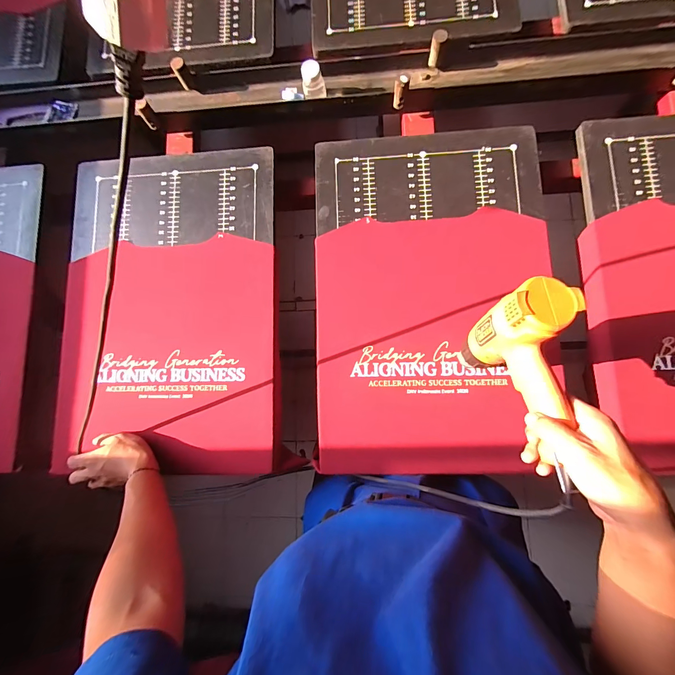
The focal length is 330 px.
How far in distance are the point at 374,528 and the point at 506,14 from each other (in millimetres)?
925

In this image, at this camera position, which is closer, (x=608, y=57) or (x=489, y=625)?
(x=489, y=625)

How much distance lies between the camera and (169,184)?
0.64 meters

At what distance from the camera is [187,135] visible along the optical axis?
0.68m

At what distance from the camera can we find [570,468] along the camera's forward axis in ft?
0.97

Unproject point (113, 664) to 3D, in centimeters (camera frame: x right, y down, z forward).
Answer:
(-18.1, 26.5, 26.4)

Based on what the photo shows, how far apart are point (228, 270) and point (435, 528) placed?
516 mm

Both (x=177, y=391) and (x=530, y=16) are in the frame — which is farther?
(x=530, y=16)

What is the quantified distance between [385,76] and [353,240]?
339 mm

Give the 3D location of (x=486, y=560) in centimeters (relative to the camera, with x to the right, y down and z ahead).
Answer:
(14.8, 22.2, 32.5)

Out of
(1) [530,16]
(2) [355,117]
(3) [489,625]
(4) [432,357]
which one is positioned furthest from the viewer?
(1) [530,16]

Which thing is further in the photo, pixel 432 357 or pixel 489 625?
pixel 432 357

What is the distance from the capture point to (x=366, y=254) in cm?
59.5

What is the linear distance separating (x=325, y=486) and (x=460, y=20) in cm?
92.7

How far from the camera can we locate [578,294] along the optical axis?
12.95 inches

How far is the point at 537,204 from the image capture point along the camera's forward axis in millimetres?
579

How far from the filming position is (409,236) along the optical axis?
58.8 centimetres

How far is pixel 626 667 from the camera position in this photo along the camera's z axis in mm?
289

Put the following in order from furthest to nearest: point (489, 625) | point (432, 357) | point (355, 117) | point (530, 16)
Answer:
point (530, 16) → point (355, 117) → point (432, 357) → point (489, 625)

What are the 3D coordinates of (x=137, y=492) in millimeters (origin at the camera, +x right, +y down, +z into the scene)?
(-282, 220, 461)

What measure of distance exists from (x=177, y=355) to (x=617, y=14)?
105.3 centimetres

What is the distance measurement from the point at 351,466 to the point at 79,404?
0.52 metres

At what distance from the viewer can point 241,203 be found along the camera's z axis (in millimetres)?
623
